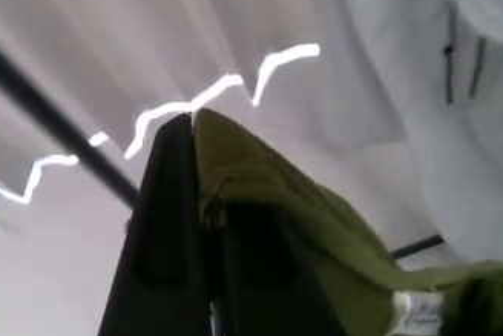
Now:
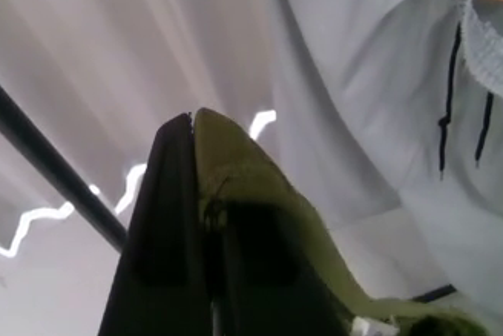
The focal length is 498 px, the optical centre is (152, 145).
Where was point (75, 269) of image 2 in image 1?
[87, 214]
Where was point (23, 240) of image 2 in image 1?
[37, 186]
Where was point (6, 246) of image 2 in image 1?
[20, 193]
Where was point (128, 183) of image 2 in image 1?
[137, 129]
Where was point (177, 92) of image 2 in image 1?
[183, 35]
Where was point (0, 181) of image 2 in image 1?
[9, 131]
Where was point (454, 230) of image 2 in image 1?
[461, 165]
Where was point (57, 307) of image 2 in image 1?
[71, 252]
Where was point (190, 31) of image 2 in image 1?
out of view
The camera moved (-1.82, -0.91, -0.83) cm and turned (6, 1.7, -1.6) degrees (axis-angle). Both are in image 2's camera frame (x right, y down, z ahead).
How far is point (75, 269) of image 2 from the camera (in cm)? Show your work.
Match in image 1: (87, 214)
Lens distortion: small
Corrected for the turn = (87, 214) rotated by (-6, -1.7, 1.6) degrees = (68, 266)
Shift in x = 68 - 75 = -7 px, too small to triangulate
Depth by eye ≈ 144.1 cm
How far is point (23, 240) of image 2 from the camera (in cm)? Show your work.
Match in image 1: (37, 186)
Lens distortion: small
Corrected for the turn = (37, 186) rotated by (-6, -1.7, 1.6) degrees = (18, 236)
Shift in x = 18 - 23 = -5 px, too small to triangulate
Depth by eye ≈ 155.3 cm
